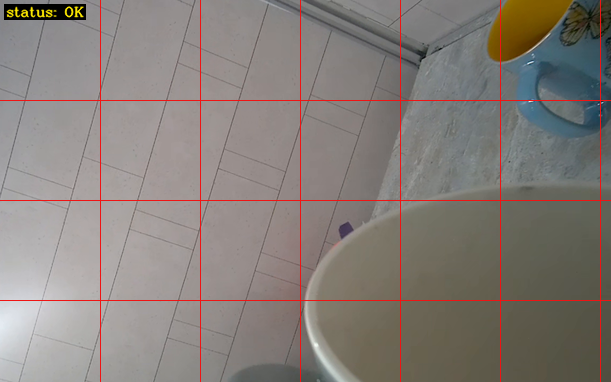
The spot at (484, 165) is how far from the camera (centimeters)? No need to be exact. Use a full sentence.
The spot at (484, 165) has a depth from the camera of 53 centimetres.
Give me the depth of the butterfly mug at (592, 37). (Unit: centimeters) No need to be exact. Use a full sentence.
From where the picture was taken, the butterfly mug at (592, 37) is about 36 centimetres away.
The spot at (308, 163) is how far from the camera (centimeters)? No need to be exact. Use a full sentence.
The estimated depth of the spot at (308, 163) from the camera is 75 centimetres.
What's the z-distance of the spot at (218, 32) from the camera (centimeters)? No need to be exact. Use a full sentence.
The spot at (218, 32) appears at a camera distance of 68 centimetres.
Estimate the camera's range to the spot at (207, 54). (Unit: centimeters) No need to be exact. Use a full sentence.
Measured from the camera, the spot at (207, 54) is 68 centimetres away.
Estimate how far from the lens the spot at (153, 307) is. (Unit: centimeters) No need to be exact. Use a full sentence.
Looking through the camera, the spot at (153, 307) is about 64 centimetres away.
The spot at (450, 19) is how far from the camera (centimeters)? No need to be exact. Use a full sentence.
The depth of the spot at (450, 19) is 70 centimetres.
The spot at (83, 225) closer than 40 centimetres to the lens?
nope
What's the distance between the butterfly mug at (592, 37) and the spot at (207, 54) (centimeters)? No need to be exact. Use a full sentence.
Taking depth into account, the butterfly mug at (592, 37) and the spot at (207, 54) are 53 centimetres apart.
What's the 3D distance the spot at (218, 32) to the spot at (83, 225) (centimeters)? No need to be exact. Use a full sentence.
The actual distance between the spot at (218, 32) and the spot at (83, 225) is close to 43 centimetres.
